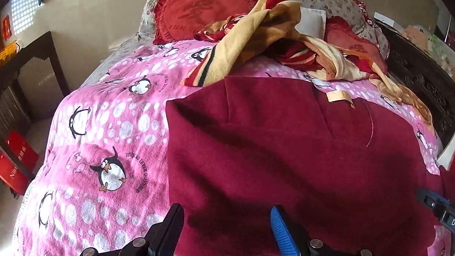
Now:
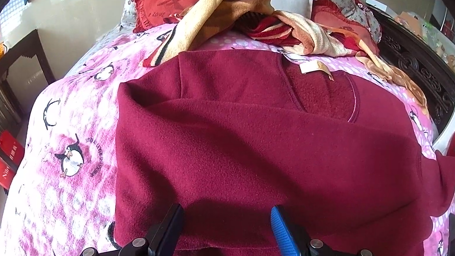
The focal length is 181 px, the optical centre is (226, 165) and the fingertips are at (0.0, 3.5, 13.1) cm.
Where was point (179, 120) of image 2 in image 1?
[232, 144]
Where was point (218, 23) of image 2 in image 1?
[253, 48]
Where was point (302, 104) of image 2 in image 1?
[331, 131]
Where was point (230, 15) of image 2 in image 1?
[265, 41]
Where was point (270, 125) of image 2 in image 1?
[308, 150]
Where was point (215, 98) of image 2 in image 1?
[260, 124]
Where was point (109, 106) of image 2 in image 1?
[151, 122]
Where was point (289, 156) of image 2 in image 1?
[321, 178]
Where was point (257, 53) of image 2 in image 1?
[292, 82]
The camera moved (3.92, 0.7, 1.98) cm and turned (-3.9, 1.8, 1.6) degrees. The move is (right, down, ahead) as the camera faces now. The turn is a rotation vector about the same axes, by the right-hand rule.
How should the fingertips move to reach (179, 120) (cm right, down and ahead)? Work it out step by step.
In image 1: (232, 144)
Lens distortion: small
With the camera's turn undone = (232, 144) rotated by (3.9, -1.8, -1.6) degrees = (226, 131)
Shift in x = 226 - 179 = 47 px
Pixels from centre = 226 - 226 = 0 px
Depth = (focal length * move right - pixels from centre * move ahead) / shift = (181 * 3.92 - 0 * 1.98) / 47 = (709.52 - 0) / 47 = 709.52 / 47 = 15.1 cm
Right of the camera: about -4.1 cm
Down from the camera: about -3.9 cm
From the fingertips = (right, down, depth) - fingertips = (-4.1, -3.9, 15.1) - (0.0, 3.5, 13.1) = (-4.1, -7.4, 2.0) cm
Between the fingers? no
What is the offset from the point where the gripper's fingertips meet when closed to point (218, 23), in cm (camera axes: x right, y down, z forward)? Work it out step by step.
In image 1: (253, 48)
Lens distortion: too large to triangulate
Depth: about 19.1 cm
Right of the camera: about -1.1 cm
Down from the camera: about -19.2 cm
From the fingertips = (right, down, depth) - fingertips = (-1.1, -19.2, 19.1) - (0.0, 3.5, 13.1) = (-1.1, -22.7, 6.0) cm
Between the fingers? no
